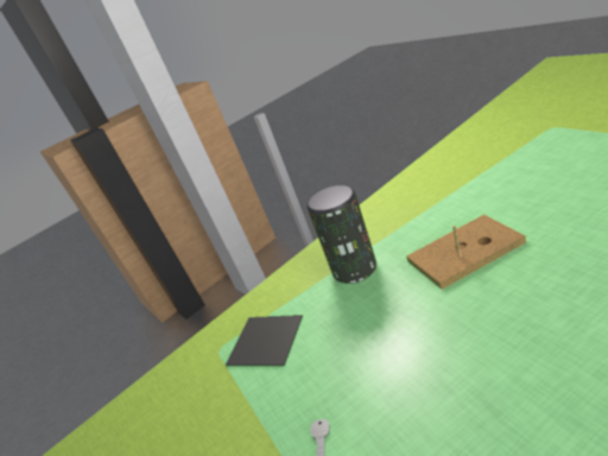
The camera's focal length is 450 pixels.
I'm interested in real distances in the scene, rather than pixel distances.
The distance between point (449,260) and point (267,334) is 25.1 centimetres.
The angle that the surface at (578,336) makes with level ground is 0 deg.
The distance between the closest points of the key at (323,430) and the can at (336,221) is 20.4 centimetres.
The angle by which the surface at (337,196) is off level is 0 deg.
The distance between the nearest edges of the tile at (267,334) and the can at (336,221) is 7.0 centimetres.
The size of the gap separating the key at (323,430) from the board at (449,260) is 21.3 centimetres.
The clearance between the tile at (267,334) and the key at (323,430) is 9.2 centimetres.
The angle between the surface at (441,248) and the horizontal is 0 deg.
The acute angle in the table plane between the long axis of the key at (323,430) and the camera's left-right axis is 87 deg.
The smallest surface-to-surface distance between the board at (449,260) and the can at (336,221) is 4.1 centimetres.
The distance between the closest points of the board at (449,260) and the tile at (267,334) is 16.0 centimetres.
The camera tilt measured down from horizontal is 29 deg.
